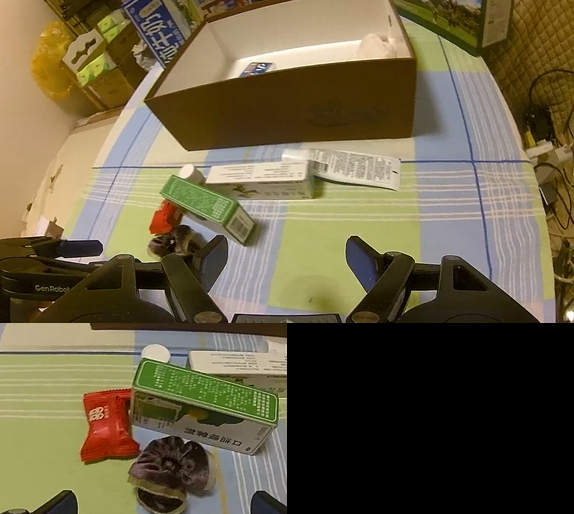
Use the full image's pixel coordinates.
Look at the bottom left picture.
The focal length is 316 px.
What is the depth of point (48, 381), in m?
0.286
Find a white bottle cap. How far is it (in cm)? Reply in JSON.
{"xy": [156, 353], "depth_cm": 26.3}
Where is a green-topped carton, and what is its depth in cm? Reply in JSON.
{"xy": [207, 409], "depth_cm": 23.4}
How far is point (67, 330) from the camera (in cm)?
31.7
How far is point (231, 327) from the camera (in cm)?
33.4
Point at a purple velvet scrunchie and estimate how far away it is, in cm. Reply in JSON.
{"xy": [171, 472], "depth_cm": 22.2}
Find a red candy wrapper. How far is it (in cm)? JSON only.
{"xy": [107, 428], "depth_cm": 24.9}
